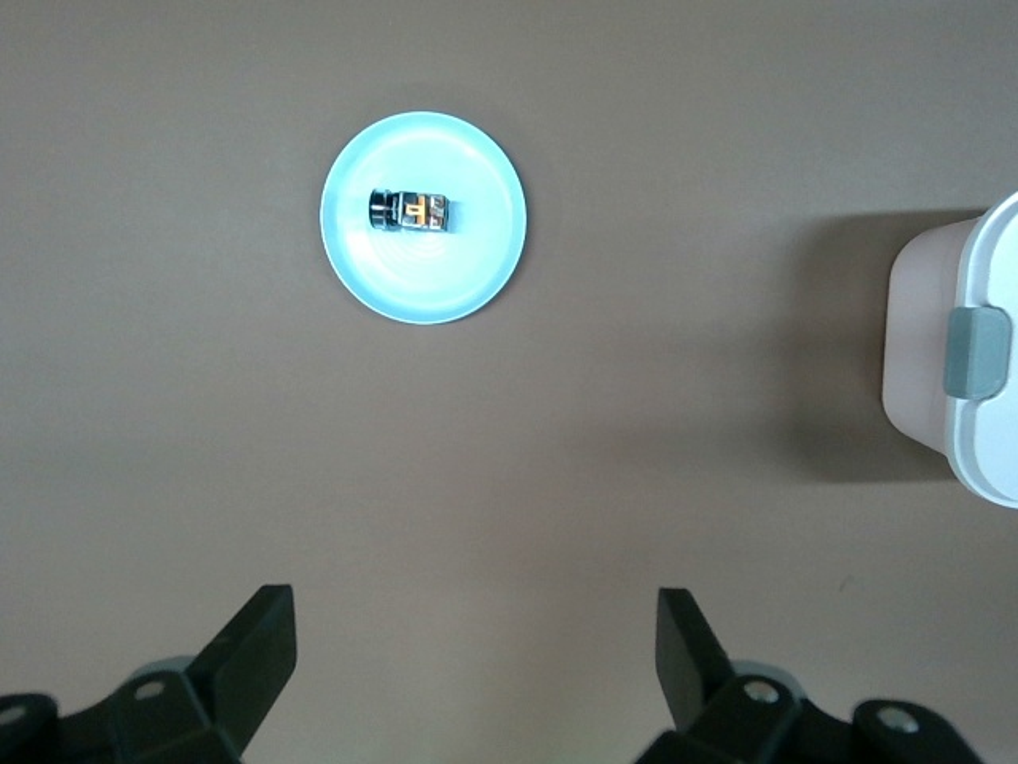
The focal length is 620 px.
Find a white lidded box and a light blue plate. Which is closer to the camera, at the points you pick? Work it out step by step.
White lidded box: at (971, 366), depth ≈ 42.8 cm
Light blue plate: at (470, 271), depth ≈ 57.2 cm
Comparison: 42.8 < 57.2
Closer: white lidded box
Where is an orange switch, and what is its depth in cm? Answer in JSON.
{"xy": [411, 209], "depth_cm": 53.2}
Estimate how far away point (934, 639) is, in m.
0.632
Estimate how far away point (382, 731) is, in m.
0.656
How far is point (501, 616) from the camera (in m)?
0.633
